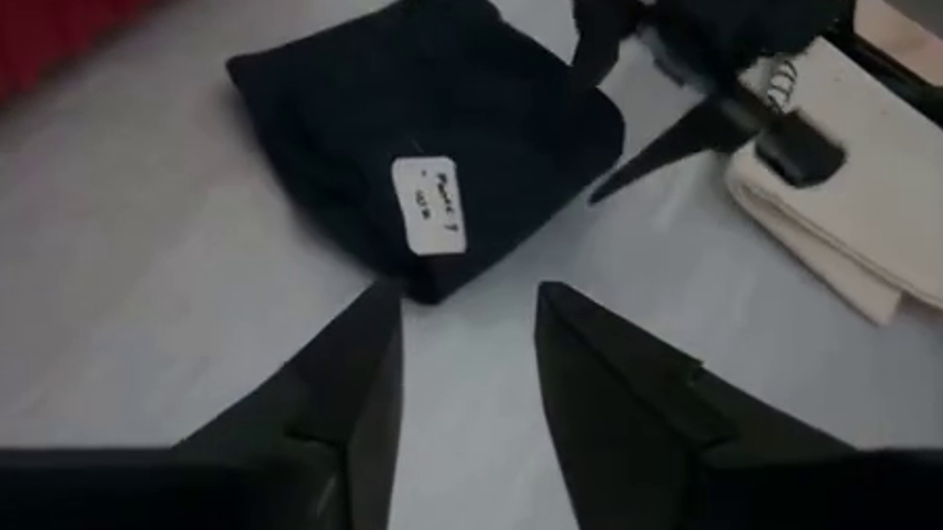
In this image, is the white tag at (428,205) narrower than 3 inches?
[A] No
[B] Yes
B

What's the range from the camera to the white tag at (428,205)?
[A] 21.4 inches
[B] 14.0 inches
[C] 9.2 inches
B

